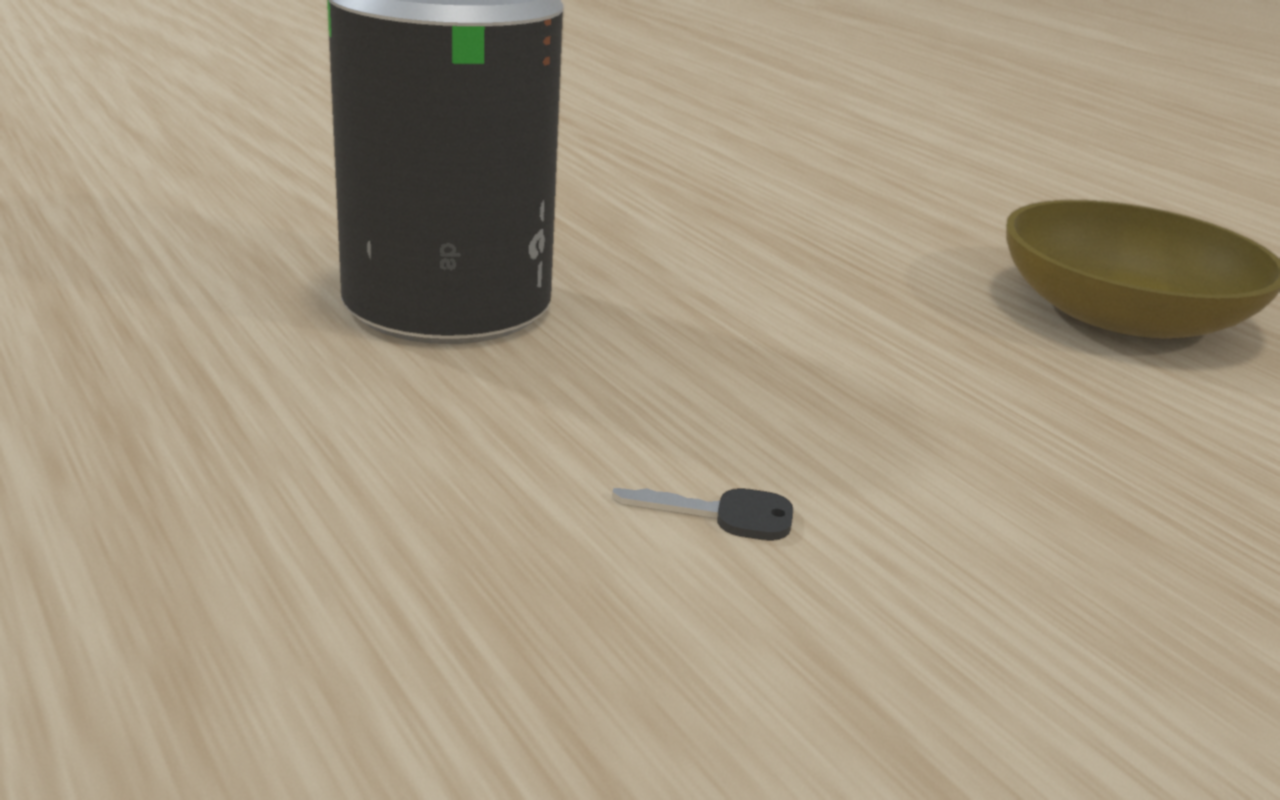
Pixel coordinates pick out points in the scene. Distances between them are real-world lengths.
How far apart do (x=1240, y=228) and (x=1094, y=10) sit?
24.34 inches

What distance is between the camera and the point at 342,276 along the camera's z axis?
0.411m

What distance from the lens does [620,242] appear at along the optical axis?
19.70 inches

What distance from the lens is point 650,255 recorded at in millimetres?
490

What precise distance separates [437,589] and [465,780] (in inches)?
2.42

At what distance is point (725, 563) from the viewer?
306mm

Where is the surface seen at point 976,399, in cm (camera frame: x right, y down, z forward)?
(11.1, 0.0, 39.8)

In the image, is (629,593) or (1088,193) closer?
(629,593)

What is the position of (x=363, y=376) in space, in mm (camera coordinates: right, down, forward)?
(-87, -7, 380)

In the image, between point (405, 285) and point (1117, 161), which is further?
point (1117, 161)

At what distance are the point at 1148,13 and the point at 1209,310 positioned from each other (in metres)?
0.822

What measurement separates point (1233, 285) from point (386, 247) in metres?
0.323

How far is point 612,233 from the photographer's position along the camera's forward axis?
0.509 m

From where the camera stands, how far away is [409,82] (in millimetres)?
360

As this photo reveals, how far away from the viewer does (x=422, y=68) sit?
357mm

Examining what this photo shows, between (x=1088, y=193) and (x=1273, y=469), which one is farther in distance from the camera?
(x=1088, y=193)

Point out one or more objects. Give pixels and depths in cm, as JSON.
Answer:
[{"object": "key", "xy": [729, 511], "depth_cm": 32.2}]

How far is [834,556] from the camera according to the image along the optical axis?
0.312m
